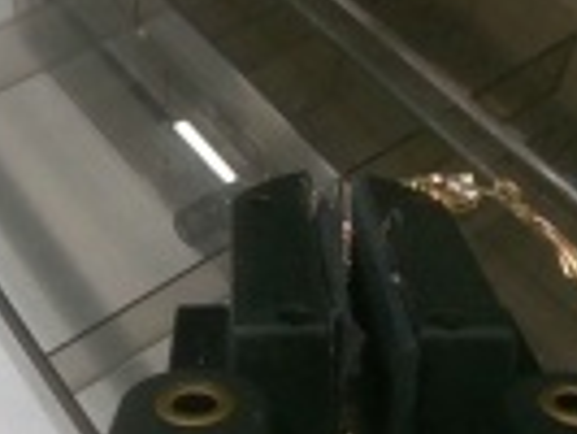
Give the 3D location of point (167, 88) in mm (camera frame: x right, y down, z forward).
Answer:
(-31, -32, 236)

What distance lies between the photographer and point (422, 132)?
0.558ft

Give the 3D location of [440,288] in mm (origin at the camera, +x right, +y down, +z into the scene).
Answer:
(13, 6, 83)

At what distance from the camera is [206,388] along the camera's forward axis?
0.074 meters

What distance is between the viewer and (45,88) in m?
0.300

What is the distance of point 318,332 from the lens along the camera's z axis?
0.078 metres

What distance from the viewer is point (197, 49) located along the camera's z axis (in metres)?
0.202

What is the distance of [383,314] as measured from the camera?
83 mm

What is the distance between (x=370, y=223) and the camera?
0.316 feet

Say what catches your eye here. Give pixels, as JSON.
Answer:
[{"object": "thin gold chain", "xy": [574, 262]}]

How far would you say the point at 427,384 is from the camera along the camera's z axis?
7.6 centimetres
